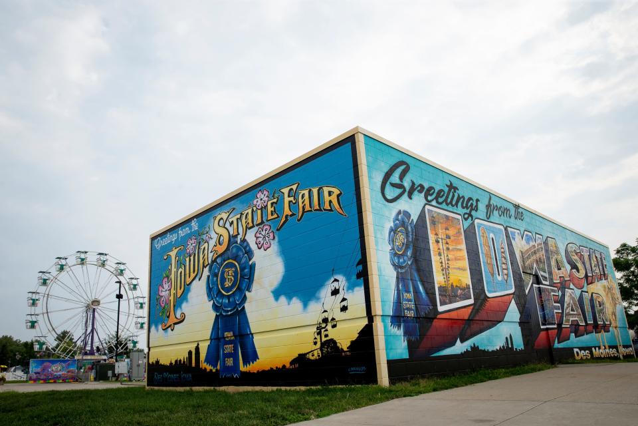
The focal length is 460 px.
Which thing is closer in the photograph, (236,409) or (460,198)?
(236,409)

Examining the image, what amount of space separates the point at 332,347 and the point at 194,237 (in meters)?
11.6

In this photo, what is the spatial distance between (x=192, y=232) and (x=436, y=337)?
13845mm

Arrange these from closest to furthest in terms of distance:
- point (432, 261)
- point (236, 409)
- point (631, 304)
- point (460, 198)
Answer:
point (236, 409) → point (432, 261) → point (460, 198) → point (631, 304)

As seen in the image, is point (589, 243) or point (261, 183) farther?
point (589, 243)

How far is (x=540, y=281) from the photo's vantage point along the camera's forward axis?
25.1 meters

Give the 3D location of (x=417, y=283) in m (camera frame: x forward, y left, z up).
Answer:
(15.98, -3.44, -2.46)

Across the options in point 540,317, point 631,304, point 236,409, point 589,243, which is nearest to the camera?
point 236,409

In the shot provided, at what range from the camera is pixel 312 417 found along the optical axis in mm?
9102

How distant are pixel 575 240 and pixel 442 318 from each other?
2043cm

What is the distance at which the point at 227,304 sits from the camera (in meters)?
20.2

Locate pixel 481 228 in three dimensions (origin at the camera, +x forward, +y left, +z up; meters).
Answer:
(21.02, -7.50, -0.72)

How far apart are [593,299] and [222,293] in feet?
85.1

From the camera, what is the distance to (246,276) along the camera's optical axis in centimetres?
1934

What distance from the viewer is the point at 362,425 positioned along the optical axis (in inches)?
298

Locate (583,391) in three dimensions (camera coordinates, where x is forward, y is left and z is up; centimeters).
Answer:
(1001, -582, -391)

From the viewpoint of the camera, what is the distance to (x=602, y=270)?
115ft

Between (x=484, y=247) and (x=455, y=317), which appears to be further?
(x=484, y=247)

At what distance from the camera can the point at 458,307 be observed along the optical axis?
17688 mm

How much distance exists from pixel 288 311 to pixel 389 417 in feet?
29.7

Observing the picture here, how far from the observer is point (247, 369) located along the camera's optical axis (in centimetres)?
1841

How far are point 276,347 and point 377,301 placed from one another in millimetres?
5234

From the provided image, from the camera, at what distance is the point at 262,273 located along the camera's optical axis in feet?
61.1
